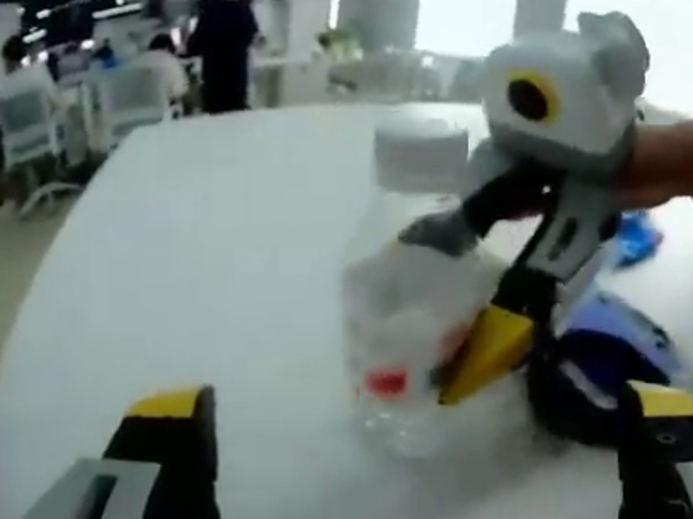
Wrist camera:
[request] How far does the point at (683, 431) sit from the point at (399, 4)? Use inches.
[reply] 216.7 in
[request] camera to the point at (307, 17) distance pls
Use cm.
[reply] 460.6 cm
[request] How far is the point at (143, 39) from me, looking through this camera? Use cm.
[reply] 230.0 cm
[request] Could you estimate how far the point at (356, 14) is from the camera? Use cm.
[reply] 530.9 cm
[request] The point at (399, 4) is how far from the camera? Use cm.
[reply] 415.3 cm
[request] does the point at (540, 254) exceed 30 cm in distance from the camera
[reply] no
